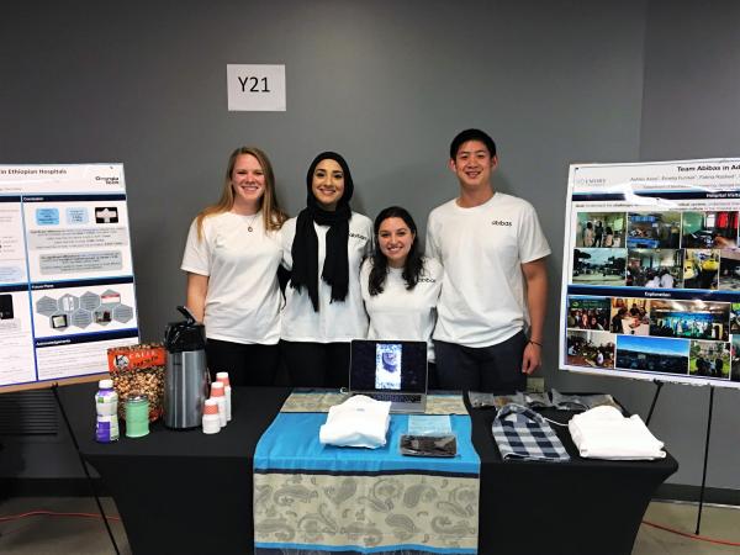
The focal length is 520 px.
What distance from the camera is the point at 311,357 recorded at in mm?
2252

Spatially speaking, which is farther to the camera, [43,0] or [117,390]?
[43,0]

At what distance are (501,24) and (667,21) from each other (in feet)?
2.54

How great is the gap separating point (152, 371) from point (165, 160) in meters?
1.32

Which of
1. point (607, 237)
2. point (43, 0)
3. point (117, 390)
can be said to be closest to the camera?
point (117, 390)

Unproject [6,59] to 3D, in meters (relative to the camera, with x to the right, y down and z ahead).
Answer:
(-1.78, -1.07, 2.55)

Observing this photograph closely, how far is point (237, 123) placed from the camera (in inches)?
103

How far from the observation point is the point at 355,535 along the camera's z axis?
1.46 meters

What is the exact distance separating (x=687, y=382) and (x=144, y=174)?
261cm

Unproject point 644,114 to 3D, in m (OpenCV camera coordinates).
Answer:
(1.33, -0.79, 2.53)

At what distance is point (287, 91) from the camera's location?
2590mm

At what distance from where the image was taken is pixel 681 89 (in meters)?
2.48

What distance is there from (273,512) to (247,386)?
0.80 meters

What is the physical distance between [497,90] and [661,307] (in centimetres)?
128

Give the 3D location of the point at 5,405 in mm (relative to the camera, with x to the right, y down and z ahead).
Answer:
(-1887, 661, 2691)

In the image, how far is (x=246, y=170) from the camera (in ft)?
7.47

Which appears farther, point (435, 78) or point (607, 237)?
point (435, 78)

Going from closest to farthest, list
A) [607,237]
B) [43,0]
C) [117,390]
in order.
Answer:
[117,390]
[607,237]
[43,0]

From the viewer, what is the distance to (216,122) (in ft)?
8.55

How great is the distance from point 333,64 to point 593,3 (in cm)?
128

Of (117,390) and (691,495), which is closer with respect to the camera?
(117,390)

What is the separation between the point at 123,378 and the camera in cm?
168

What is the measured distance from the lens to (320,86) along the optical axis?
259 centimetres
